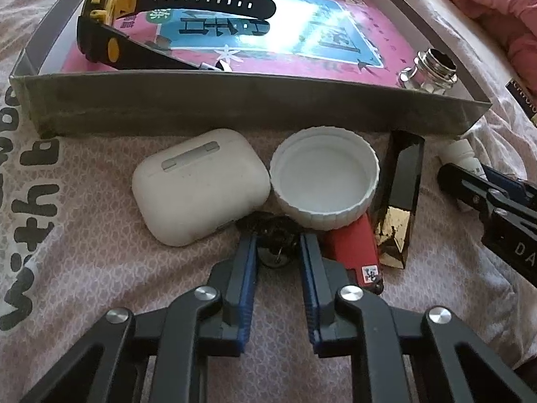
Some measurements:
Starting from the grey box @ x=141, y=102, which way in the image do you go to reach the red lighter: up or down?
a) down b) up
a) down
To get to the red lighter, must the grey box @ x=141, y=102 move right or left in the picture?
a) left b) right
b) right
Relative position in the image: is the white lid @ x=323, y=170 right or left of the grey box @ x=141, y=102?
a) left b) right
b) right
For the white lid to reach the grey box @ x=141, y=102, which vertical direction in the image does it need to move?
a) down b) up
b) up
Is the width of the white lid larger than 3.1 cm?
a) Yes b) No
a) Yes
